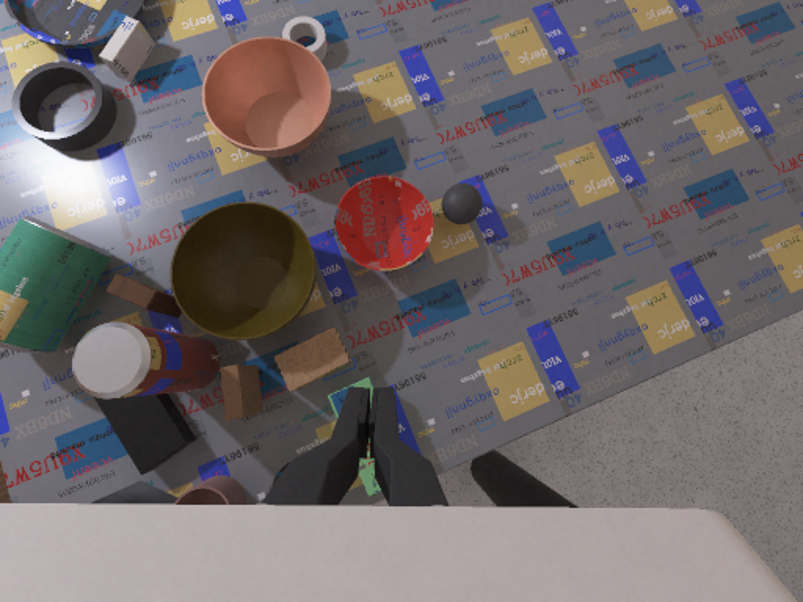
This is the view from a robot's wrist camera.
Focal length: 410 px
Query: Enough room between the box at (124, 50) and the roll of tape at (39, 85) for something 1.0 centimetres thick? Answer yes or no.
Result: Yes
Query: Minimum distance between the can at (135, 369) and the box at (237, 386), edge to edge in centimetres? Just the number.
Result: 2.0
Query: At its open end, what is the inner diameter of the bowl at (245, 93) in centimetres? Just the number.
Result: 12.2
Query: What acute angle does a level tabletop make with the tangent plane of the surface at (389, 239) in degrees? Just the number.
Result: 0
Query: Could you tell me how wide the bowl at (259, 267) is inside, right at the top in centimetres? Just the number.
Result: 12.6
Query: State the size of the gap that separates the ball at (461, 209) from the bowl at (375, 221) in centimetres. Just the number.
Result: 2.0
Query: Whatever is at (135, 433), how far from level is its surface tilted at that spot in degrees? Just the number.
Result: 0
